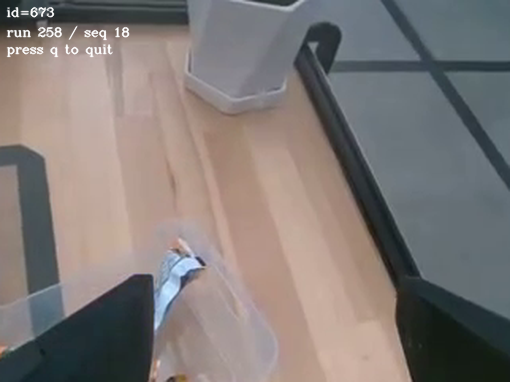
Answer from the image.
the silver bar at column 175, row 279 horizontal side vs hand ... left
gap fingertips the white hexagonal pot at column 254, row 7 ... 425 millimetres
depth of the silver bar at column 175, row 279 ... 387 millimetres
